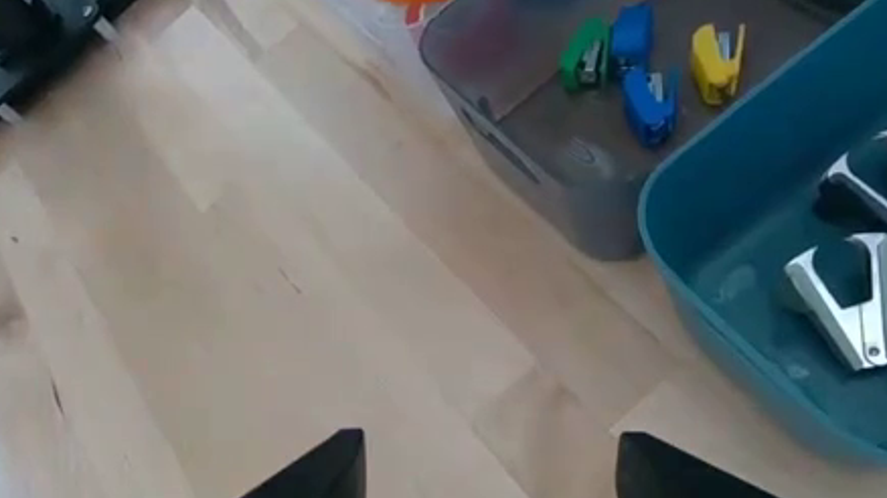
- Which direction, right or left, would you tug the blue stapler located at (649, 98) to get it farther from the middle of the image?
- Right
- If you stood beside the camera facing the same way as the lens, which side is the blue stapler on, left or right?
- Right
